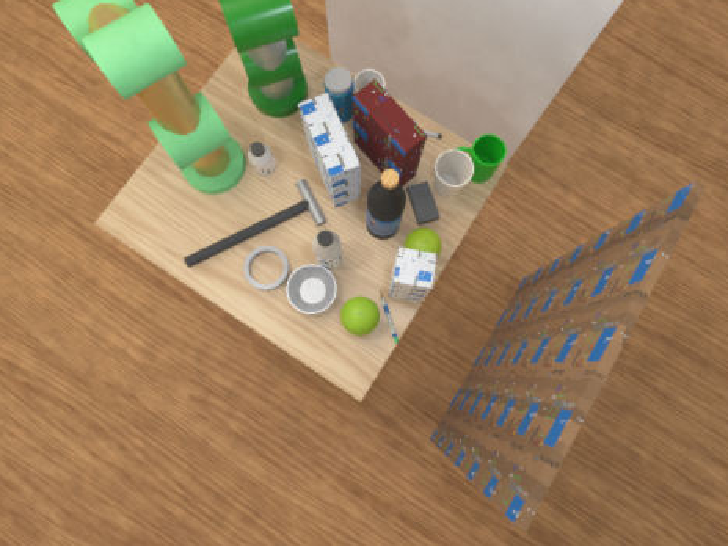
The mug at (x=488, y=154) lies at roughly one hundred twenty-two centimetres from the camera.
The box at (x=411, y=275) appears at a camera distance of ninety-seven centimetres.
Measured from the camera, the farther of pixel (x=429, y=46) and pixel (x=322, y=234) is pixel (x=429, y=46).
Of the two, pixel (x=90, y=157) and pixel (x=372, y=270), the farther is pixel (x=90, y=157).
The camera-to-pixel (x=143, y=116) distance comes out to two hundred centimetres.
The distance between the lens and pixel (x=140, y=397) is one hundred eighty-three centimetres.
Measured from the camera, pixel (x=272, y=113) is one hundred twenty-three centimetres away.
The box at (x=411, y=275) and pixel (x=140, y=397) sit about one hundred twenty-six centimetres from each other.
